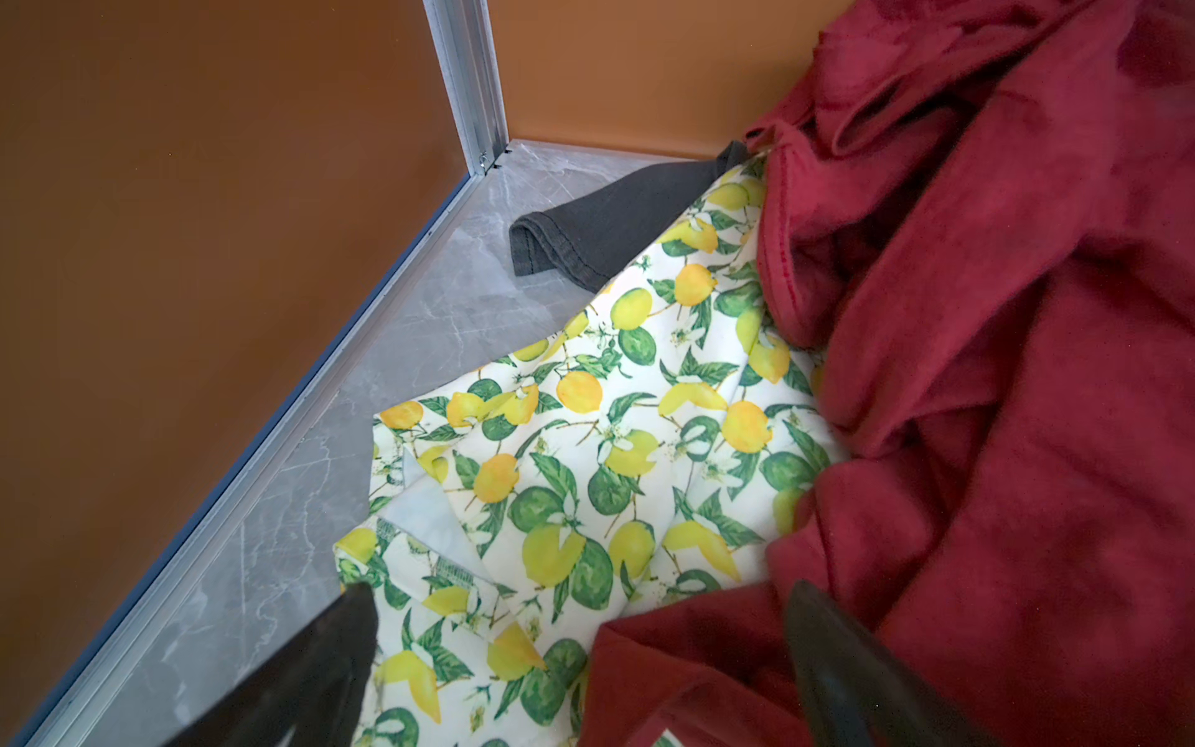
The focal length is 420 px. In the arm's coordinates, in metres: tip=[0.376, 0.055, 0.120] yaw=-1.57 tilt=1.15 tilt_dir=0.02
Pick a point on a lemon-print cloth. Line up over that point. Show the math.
Lemon-print cloth: at (587, 486)
Going straight down, the gripper lands at: (589, 653)
Offset right in the image: about 0.000 m
Offset up in the image: about 0.058 m
Image right, in the arm's axes = (cos(yaw), sin(yaw)) = (cos(-1.57), sin(-1.57)) = (0.001, -1.000)
Image up, in the arm's axes = (-sin(yaw), cos(yaw)) = (1.000, 0.001)
Move = offset right * image right + offset up * image up = 0.000 * (0.001, -1.000) + 0.058 * (1.000, 0.001) = (0.058, 0.000) m
Goal = tip + move = (0.376, 0.055) + (0.058, 0.000) = (0.434, 0.055) m
Length of the move = sqrt(0.058^2 + 0.000^2) = 0.058 m
Lined up to begin with (within 0.02 m)? 0.058 >= 0.02, so no
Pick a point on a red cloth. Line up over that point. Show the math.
Red cloth: at (977, 229)
Going straight down, the gripper lands at: (589, 653)
Offset right in the image: about 0.118 m
Offset up in the image: about 0.085 m
Image right, in the arm's axes = (cos(yaw), sin(yaw)) = (cos(-1.57), sin(-1.57)) = (0.001, -1.000)
Image up, in the arm's axes = (-sin(yaw), cos(yaw)) = (1.000, 0.001)
Move = offset right * image right + offset up * image up = 0.118 * (0.001, -1.000) + 0.085 * (1.000, 0.001) = (0.085, -0.118) m
Goal = tip + move = (0.376, 0.055) + (0.085, -0.118) = (0.461, -0.063) m
Length of the move = sqrt(0.085^2 + (-0.118)^2) = 0.145 m
Lined up to begin with (within 0.02 m)? 0.145 >= 0.02, so no
